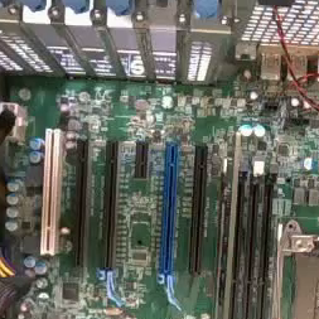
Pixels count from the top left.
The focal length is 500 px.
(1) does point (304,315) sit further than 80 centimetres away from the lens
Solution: No.
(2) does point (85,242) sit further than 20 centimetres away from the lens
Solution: Yes.
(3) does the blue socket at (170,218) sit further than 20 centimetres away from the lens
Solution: Yes.
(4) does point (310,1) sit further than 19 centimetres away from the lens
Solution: Yes.
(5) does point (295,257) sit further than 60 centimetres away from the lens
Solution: No.
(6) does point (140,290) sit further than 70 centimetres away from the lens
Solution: No.
